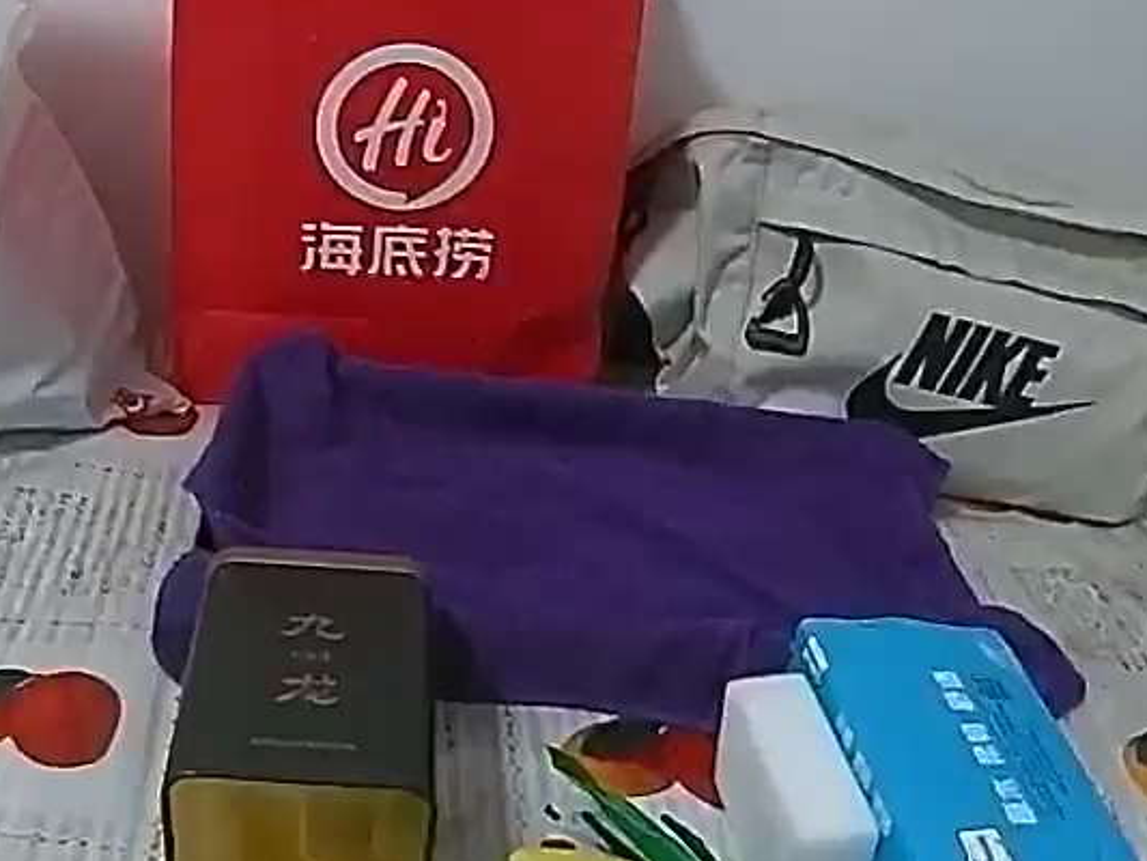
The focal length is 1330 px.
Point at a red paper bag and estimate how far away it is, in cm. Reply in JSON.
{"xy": [405, 125], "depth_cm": 61.2}
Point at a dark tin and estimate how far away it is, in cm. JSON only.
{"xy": [298, 732], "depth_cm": 39.2}
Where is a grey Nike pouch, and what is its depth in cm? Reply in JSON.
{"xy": [947, 321], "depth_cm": 65.1}
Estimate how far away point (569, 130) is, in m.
0.623
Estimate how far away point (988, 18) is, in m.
0.724
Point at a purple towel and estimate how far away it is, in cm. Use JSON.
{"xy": [579, 515], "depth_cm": 62.4}
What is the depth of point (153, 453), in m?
0.644
